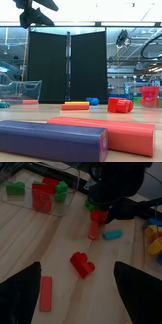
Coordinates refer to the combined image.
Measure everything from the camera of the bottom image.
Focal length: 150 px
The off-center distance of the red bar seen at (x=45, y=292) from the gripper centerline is 2.3 inches to the left.
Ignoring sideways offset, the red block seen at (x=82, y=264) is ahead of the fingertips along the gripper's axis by 9.2 inches.
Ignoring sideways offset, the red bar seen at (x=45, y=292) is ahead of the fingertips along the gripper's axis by 6.8 inches.
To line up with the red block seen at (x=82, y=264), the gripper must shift right.
